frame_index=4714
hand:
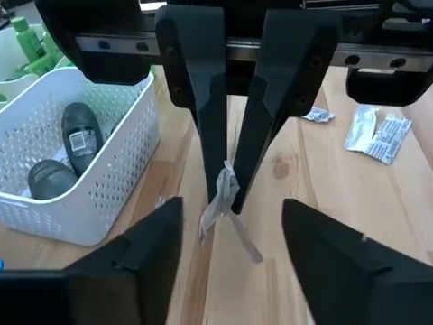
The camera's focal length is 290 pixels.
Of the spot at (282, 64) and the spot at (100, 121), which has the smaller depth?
The spot at (282, 64).

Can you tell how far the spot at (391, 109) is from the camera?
38.4 centimetres.

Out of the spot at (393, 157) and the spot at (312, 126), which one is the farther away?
The spot at (312, 126).

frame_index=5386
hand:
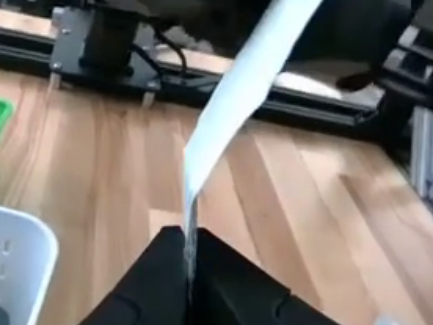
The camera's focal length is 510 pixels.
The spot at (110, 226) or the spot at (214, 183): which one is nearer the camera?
The spot at (110, 226).

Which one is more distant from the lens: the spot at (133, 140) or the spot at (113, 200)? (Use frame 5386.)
The spot at (133, 140).

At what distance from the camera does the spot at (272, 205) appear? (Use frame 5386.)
49.8 centimetres.

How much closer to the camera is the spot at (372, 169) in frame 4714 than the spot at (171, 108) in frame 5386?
27.8 centimetres.

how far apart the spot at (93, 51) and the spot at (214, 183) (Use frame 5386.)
21.1 centimetres.

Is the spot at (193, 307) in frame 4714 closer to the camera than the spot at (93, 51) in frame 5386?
Yes.

